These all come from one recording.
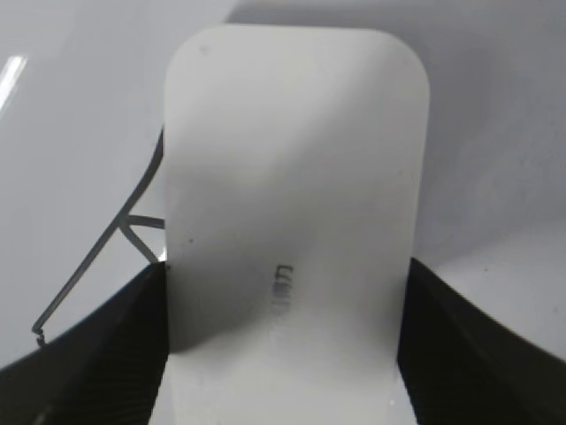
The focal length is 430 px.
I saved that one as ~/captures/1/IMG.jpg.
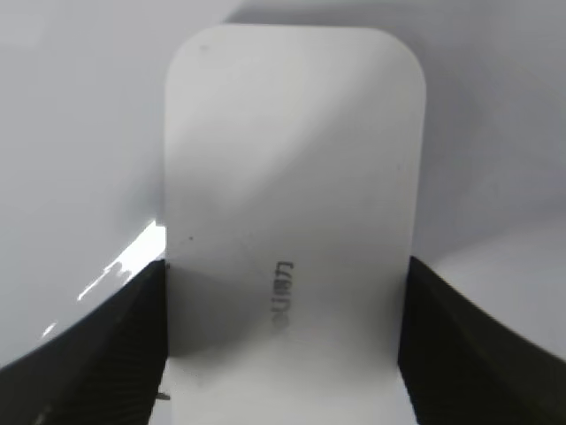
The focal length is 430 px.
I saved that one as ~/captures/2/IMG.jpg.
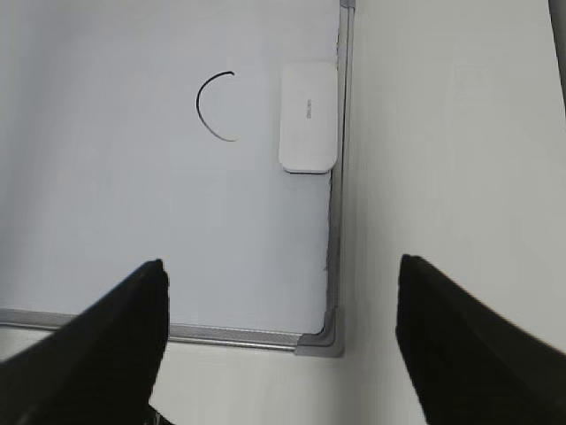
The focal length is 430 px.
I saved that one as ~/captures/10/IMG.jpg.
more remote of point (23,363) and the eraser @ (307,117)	the eraser @ (307,117)
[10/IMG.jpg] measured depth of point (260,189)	46 cm
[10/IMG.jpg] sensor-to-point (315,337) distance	40 cm
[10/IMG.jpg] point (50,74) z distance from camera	52 cm
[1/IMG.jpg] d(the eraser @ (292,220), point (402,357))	4 cm
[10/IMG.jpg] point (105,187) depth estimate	47 cm
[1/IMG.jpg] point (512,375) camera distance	7 cm
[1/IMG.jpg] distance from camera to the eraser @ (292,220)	11 cm
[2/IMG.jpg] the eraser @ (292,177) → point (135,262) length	8 cm
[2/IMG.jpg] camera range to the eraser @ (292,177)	11 cm
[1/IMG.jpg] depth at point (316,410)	12 cm
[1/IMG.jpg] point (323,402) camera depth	12 cm
